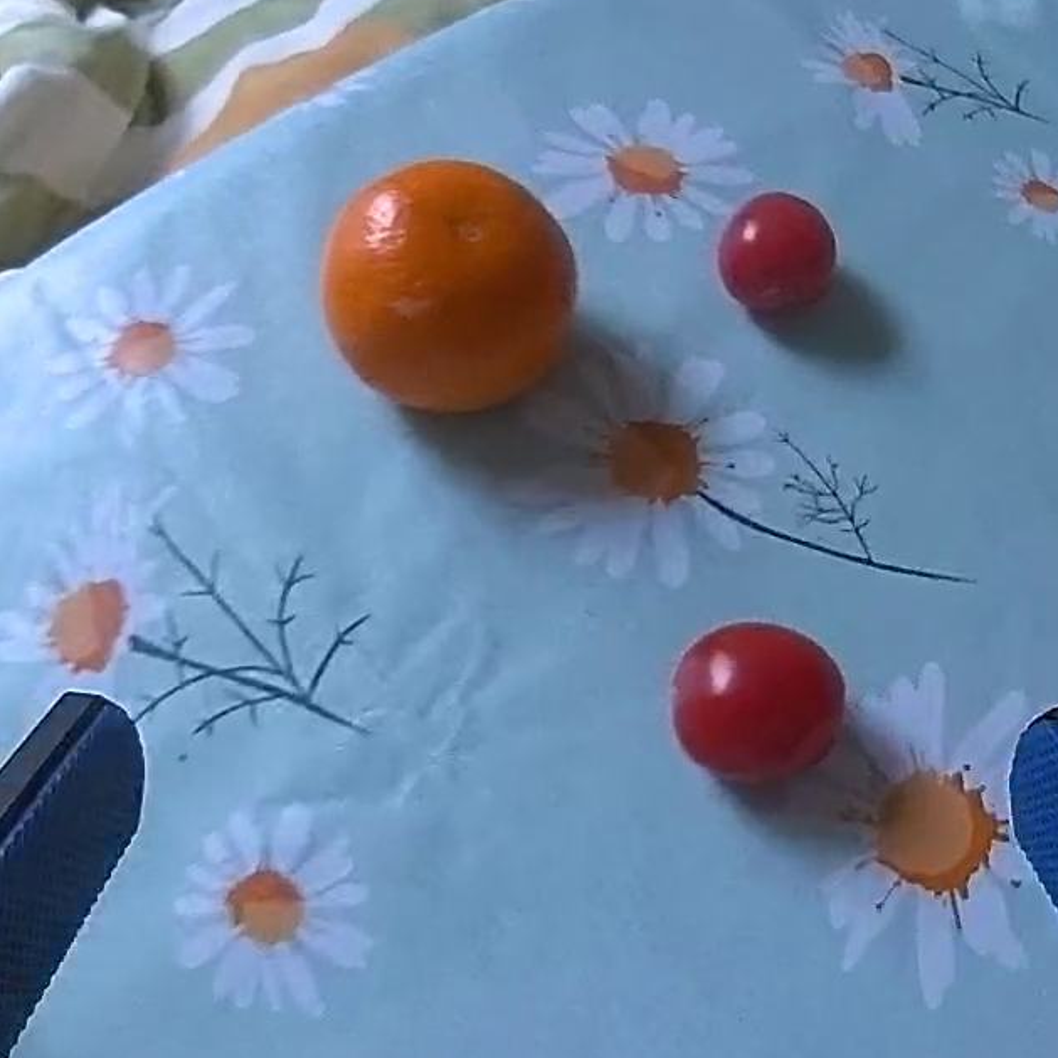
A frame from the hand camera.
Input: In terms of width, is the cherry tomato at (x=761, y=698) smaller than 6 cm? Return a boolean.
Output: True
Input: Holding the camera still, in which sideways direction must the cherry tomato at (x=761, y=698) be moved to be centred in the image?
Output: Left.
